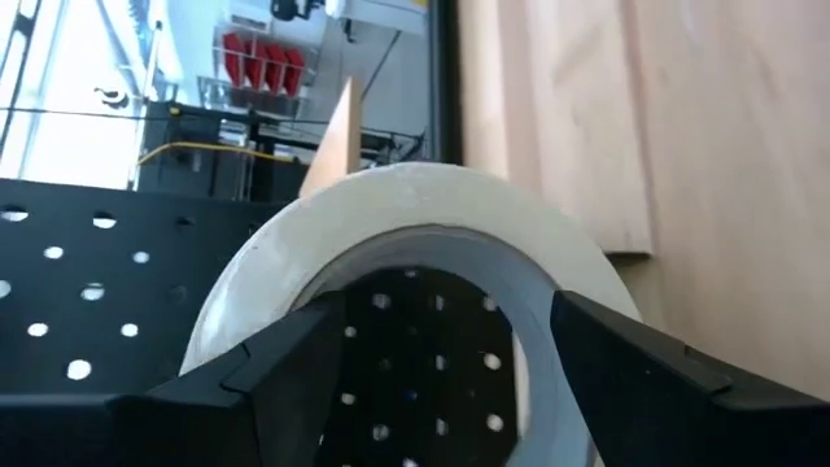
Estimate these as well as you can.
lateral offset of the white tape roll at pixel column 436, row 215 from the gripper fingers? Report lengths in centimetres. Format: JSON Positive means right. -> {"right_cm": -0.5}
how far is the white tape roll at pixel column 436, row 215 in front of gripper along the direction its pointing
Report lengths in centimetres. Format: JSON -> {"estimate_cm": 0.7}
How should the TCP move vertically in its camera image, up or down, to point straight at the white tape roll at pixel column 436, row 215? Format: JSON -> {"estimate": "up"}
